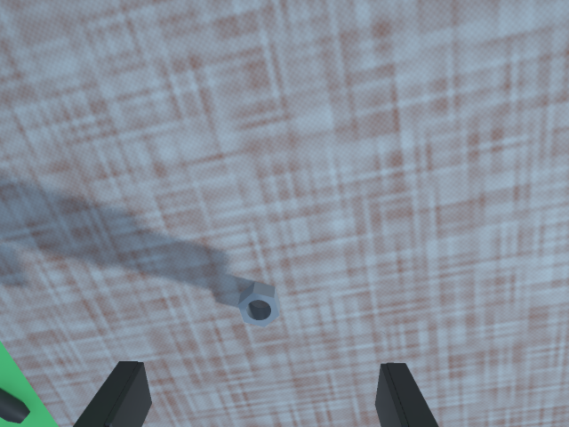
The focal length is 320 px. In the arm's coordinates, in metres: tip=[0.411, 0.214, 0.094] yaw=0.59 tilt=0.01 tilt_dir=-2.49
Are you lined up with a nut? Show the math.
Nut: at (256, 312)
Going straight down, the gripper lands at: (269, 319)
Error right in the image ≈ -0.007 m
Error up in the image ≈ 0.000 m
Image right, in the arm's axes = (cos(yaw), sin(yaw)) = (cos(0.59), sin(0.59)) = (0.831, 0.556)
Image up, in the arm's axes = (-sin(yaw), cos(yaw)) = (-0.556, 0.831)
Move = error right · image right + error up · image up = -0.007 · (0.831, 0.556) + 0.000 · (-0.556, 0.831) = (-0.006, -0.004) m
New position = tip + move = (0.411, 0.214) + (-0.006, -0.004) = (0.405, 0.210) m
Distance to move = √((-0.006)² + (-0.004)²) = 0.007 m
Lined up (within 0.02 m)? 0.007 < 0.02, so yes
